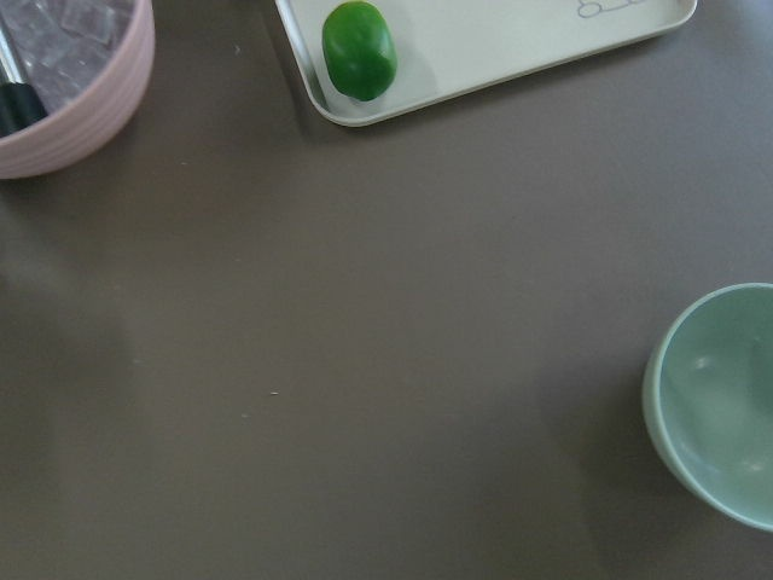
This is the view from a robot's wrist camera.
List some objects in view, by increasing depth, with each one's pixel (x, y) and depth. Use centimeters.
1. metal scoop black handle: [21, 105]; 30.9 cm
2. pink bowl: [67, 137]; 31.0 cm
3. light green bowl: [708, 390]; 36.1 cm
4. white tray: [446, 48]; 41.6 cm

